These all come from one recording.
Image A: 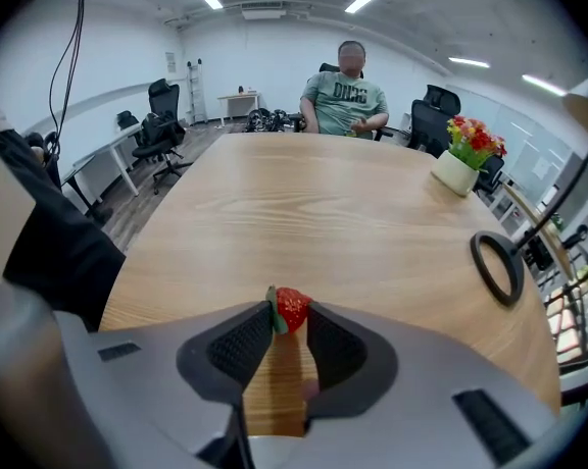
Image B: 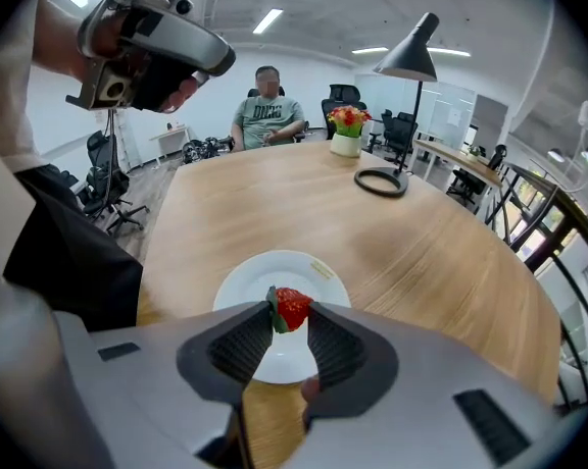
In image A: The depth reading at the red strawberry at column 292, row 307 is 11cm.
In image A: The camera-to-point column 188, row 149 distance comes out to 218cm.
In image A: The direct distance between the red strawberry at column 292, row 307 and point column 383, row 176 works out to 31cm.
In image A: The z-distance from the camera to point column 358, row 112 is 76cm.
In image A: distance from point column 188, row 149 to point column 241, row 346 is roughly 321cm
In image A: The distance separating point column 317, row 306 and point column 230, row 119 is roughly 500cm.
